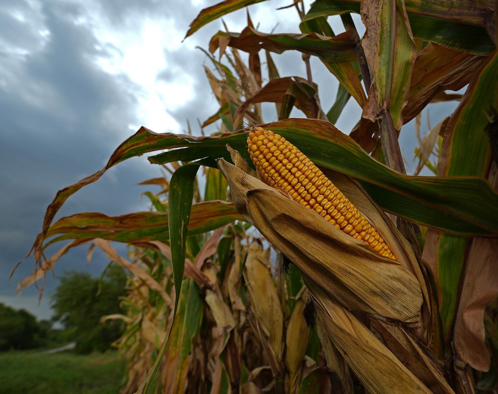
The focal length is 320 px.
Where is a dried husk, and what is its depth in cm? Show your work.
Location: (328, 251)
Opposite edges: (217, 162), (419, 316)
Size in the image = √((419 − 217)² + (316 − 162)²) = 254 px
Physical size ≈ 19.1 cm
Depth = focal length × physical size ÷ size in the image = 320 × 19.1 ÷ 254 = 24.1 cm
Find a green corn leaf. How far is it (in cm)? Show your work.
Location: (179, 219)
Opposite edges: (175, 310), (184, 165)
Size in the image = √((184 − 175)² + (310 − 165)²) = 145 px
Physical size ≈ 15.7 cm
Depth = focal length × physical size ÷ size in the image = 320 × 15.7 ÷ 145 = 34.6 cm
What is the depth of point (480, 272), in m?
0.262
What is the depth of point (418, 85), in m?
0.359
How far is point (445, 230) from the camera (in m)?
0.271
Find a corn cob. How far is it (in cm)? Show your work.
Location: (309, 186)
Opposite edges: (249, 135), (395, 258)
Size in the image = √((395 − 249)² + (258 − 135)²) = 191 px
Physical size ≈ 15.4 cm
Depth = focal length × physical size ÷ size in the image = 320 × 15.4 ÷ 191 = 25.8 cm
